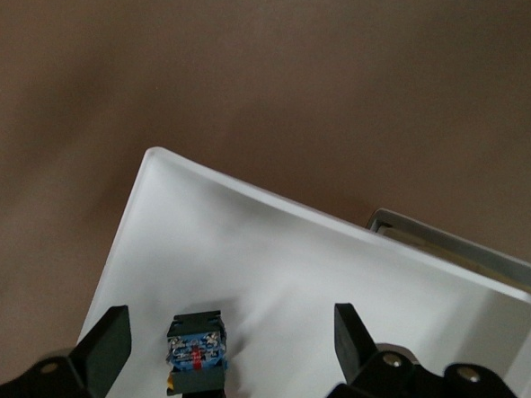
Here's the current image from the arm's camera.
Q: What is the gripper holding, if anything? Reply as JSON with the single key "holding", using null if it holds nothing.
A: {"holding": null}
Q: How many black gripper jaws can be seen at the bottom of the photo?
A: Two jaws
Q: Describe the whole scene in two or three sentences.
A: A white tray or bin with raised edges sits on a plain brown surface, with part of a grey-rimmed item visible behind it on the right. Near the bottom, a small dark item with a blue patterned band and a red patch lies between the black jaws of an open gripper.
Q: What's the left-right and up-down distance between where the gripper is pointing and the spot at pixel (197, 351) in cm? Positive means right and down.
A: (-2.6, 5.3)
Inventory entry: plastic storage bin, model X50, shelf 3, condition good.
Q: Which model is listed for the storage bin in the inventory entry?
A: The listed model is X50.
